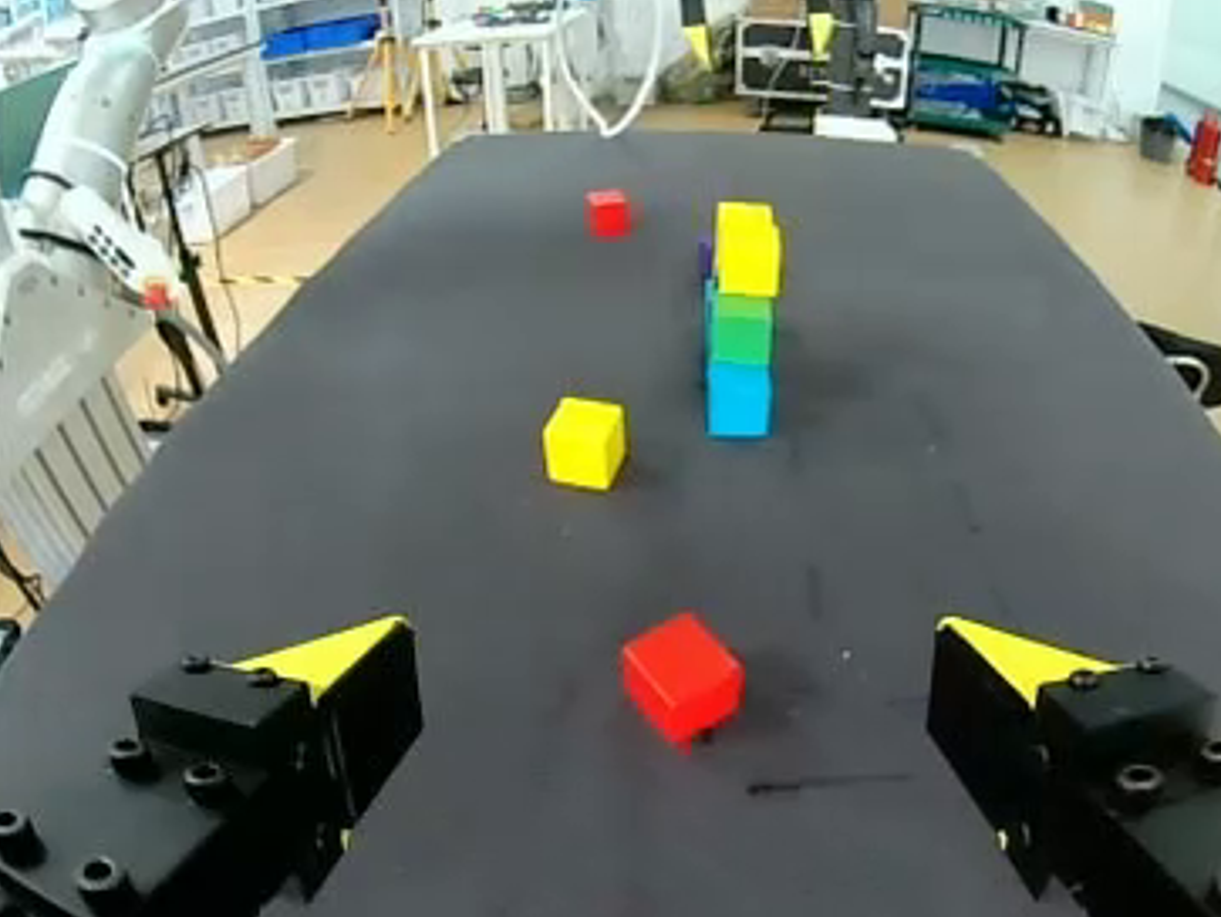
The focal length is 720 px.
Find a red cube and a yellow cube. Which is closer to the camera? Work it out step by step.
Red cube: pixel (683, 672), depth ~ 22.8 cm
Yellow cube: pixel (585, 436), depth ~ 33.2 cm
Comparison: 22.8 < 33.2
Answer: red cube
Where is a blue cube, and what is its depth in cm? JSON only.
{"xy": [740, 389], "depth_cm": 37.0}
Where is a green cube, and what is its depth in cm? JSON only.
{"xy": [740, 321], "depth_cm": 36.6}
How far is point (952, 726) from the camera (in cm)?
9.1
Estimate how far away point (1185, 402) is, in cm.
41.0
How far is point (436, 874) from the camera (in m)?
0.183
